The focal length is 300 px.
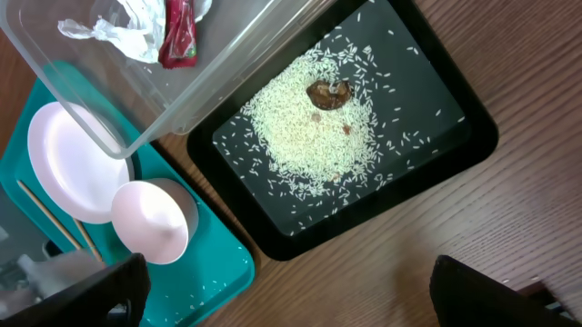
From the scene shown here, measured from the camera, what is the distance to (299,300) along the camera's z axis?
1.352 feet

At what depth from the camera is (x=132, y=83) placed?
0.370m

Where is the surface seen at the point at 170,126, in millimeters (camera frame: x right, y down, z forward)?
(-127, -38, 317)

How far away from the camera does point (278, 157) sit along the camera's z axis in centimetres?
34.9

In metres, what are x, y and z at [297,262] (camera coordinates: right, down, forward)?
(0.013, 0.134, 0.393)

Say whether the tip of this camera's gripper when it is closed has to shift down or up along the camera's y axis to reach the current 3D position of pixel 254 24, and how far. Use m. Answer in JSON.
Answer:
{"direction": "up", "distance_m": 0.137}

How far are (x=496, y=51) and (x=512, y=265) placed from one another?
0.224 m

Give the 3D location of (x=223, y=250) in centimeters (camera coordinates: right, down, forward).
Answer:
(-9.3, 12.5, 41.9)

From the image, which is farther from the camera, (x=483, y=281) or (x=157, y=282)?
(x=157, y=282)

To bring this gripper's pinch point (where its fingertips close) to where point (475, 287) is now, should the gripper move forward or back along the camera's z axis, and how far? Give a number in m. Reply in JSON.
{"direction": "back", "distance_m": 0.022}

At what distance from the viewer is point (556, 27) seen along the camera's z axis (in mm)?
243

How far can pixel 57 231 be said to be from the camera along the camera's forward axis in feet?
1.655

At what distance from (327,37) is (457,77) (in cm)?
12.6

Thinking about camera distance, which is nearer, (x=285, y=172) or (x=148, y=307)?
(x=285, y=172)

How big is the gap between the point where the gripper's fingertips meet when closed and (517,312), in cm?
5.9

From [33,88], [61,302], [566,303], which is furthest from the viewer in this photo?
[33,88]

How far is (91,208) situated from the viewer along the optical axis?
45.6 cm

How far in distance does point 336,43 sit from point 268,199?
0.198m

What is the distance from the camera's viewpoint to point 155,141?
0.398 metres

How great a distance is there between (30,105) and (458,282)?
0.559 metres

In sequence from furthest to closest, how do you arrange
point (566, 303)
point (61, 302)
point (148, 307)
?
point (148, 307) → point (566, 303) → point (61, 302)

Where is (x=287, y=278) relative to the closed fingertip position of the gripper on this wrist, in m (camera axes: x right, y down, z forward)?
(-0.001, 0.125, 0.311)

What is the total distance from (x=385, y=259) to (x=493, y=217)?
12.4 centimetres

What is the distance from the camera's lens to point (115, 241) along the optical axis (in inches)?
18.84

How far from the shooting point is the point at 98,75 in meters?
0.387

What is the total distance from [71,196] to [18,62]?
0.686 feet
